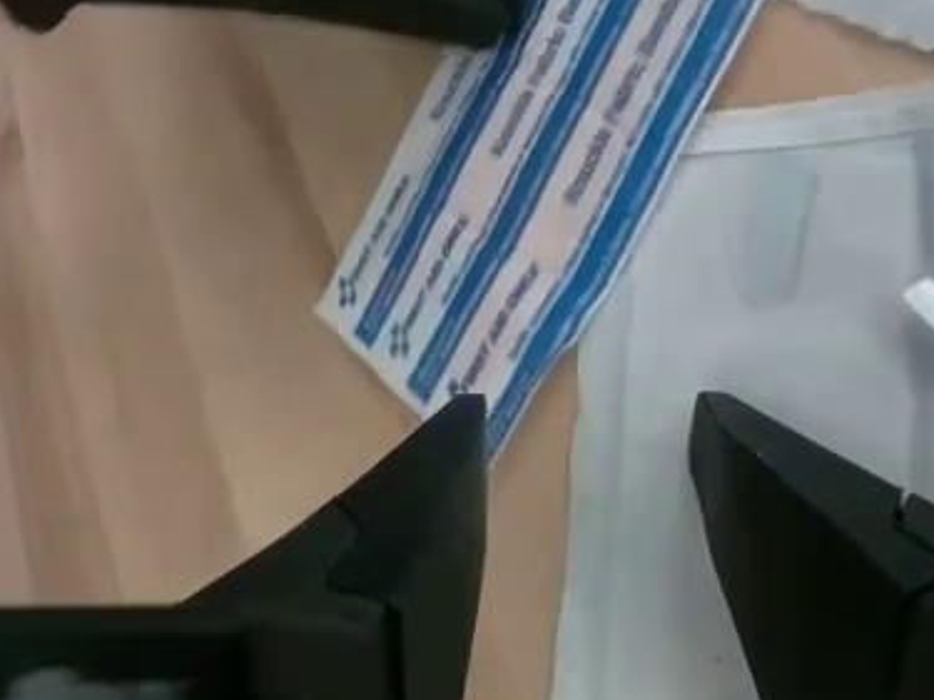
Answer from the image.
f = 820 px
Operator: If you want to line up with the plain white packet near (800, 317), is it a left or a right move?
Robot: Right, judging by the image.
